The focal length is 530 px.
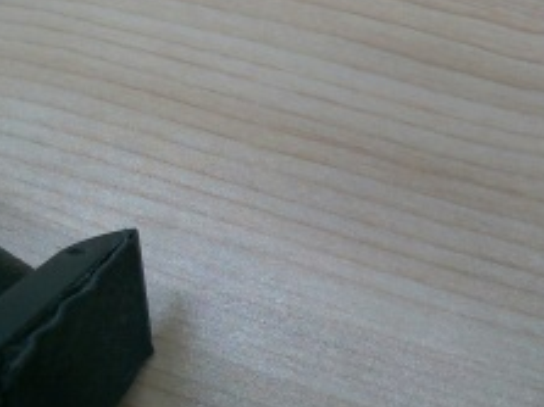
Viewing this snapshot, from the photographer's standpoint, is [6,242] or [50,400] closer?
[50,400]

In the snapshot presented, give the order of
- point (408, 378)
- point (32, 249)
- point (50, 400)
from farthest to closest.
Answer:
point (32, 249) > point (408, 378) > point (50, 400)

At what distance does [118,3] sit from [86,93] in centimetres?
3.0

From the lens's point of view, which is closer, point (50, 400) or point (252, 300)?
point (50, 400)

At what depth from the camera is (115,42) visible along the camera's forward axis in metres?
0.139

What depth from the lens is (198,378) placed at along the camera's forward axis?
9.6 centimetres

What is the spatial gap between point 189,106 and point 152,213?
28 millimetres

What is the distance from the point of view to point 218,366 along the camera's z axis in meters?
0.096

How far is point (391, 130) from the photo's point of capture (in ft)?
0.379

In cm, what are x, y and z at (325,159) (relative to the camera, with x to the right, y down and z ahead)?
(1.2, -0.9, 11.4)

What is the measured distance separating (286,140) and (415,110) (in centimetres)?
3.0

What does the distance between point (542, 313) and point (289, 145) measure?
0.204 ft

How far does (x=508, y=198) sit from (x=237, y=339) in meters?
0.061

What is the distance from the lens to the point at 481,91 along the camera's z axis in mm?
118

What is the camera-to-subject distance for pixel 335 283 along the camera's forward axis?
0.329 feet

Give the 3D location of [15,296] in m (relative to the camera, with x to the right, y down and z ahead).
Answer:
(-0.031, 0.011, 0.069)

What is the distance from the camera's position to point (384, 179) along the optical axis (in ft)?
0.360

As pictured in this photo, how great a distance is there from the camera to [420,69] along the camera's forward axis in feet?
0.403

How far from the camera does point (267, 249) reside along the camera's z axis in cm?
10.6

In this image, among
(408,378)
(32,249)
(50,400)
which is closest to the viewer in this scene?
(50,400)

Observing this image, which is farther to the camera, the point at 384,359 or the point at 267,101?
the point at 267,101

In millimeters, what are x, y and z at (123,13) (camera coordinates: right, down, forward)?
(-37, -49, 144)

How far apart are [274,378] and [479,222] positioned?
0.164ft
